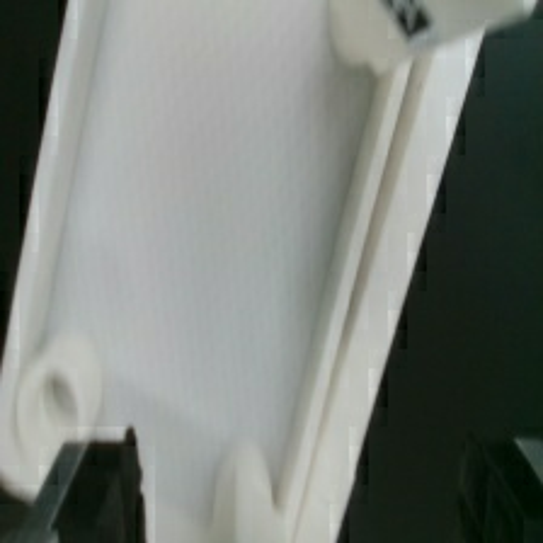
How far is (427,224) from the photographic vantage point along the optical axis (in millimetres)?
221

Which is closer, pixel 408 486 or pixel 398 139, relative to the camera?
pixel 398 139

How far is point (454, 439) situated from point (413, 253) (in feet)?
0.284

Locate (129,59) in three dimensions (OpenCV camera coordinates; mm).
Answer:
(-75, -60, 197)

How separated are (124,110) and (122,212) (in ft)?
0.098

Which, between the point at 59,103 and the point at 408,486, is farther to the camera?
the point at 408,486

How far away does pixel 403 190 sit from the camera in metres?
0.192

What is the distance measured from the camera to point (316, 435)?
201 mm

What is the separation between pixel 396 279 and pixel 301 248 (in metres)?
0.052

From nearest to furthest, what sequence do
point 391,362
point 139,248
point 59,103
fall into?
point 59,103, point 139,248, point 391,362

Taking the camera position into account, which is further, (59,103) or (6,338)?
(6,338)

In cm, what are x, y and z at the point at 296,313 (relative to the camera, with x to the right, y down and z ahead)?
(1.2, 1.5, 21.8)

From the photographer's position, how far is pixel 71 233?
0.662 feet

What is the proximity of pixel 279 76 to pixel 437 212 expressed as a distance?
0.329 feet

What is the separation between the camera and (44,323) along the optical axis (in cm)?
20.5

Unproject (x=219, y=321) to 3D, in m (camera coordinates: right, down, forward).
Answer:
(-0.031, 0.017, 0.215)

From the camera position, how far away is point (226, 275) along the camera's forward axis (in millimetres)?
212

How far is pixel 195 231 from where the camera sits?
0.683ft

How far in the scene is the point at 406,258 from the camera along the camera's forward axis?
0.195 m

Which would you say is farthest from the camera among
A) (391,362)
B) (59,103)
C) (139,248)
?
(391,362)

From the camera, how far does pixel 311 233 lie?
0.703ft

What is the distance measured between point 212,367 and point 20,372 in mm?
100

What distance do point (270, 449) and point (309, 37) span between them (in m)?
0.132
